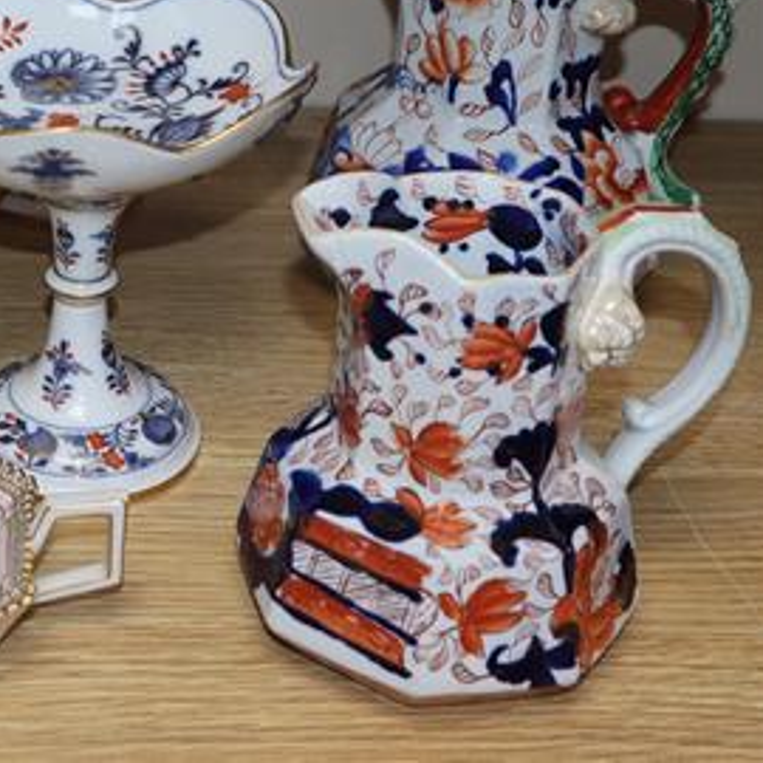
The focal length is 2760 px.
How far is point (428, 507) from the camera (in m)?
0.90
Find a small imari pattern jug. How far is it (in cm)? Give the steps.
Pixel: (470, 433)
Edge pixels: (385, 688), (555, 190)
Span in pixels = sqrt((555 - 385)^2 + (688 - 190)^2) = 526 px
Physical span: about 17.2 cm
Distance from the camera = focal length * physical span / span in pixels = 2760 * 17.2 / 526 = 90.3 cm
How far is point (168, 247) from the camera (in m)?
1.23
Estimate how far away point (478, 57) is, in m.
1.08
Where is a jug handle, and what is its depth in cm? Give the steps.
Pixel: (625, 323)
Edge pixels: (625, 484), (671, 207)
Span in pixels = sqrt((671 - 625)^2 + (484 - 207)^2) = 281 px
Physical span: about 8.9 cm
Distance from the camera = focal length * physical span / span in pixels = 2760 * 8.9 / 281 = 87.4 cm
